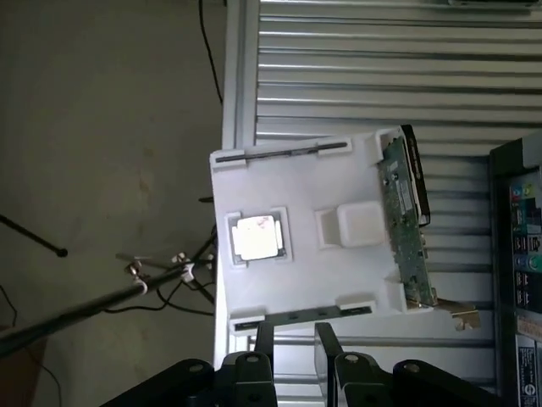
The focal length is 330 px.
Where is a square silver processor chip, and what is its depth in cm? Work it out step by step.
Position in the image: (257, 235)
Opposite edges: (233, 240), (281, 234)
Size in the image = √((281 − 233)² + (240 − 234)²) = 48 px
Actual size ≈ 4.9 cm
Distance = focal length × actual size ÷ size in the image = 330 × 4.9 ÷ 48 = 33.7 cm
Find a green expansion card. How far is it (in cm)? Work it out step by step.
Position in the image: (400, 203)
Opposite edges: (388, 145), (420, 303)
Size in the image = √((420 − 388)² + (303 − 145)²) = 161 px
Actual size ≈ 14.7 cm
Distance = focal length × actual size ÷ size in the image = 330 × 14.7 ÷ 161 = 30.1 cm
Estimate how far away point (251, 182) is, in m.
0.360
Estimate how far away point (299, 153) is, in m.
0.357
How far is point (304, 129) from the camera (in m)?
0.375
